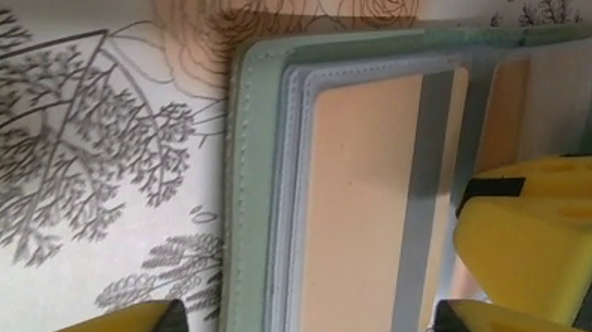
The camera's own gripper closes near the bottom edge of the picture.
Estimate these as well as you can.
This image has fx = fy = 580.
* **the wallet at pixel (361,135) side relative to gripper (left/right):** right
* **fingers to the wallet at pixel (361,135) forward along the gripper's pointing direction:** 2in
